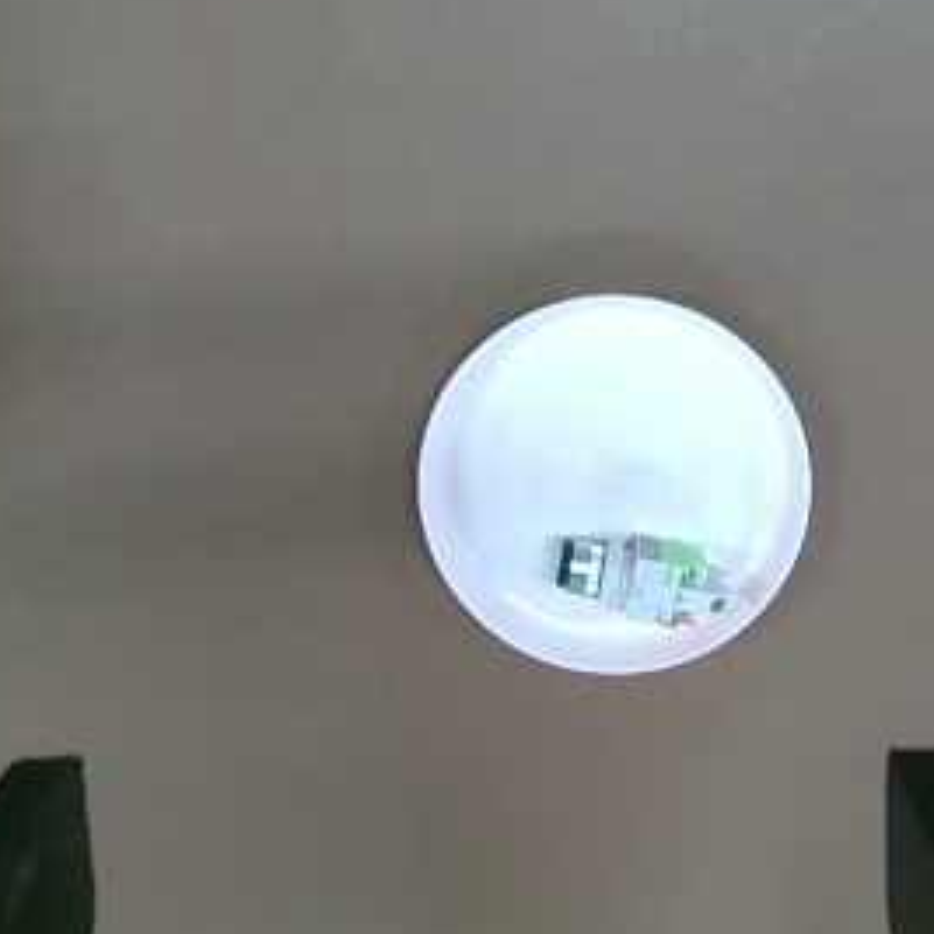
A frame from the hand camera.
- distance camera to the pink plate (meters): 0.64
- the pink plate physical width (meters): 0.18
